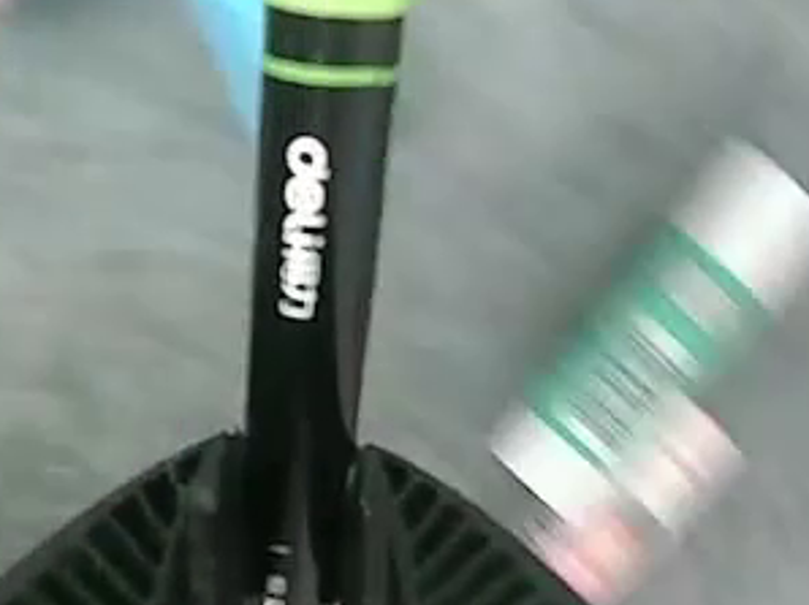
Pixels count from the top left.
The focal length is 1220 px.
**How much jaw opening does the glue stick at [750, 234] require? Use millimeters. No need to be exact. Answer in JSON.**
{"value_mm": 29}

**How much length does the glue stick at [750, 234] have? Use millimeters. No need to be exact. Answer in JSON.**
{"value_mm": 86}

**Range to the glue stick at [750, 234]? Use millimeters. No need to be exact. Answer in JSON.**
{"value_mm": 257}

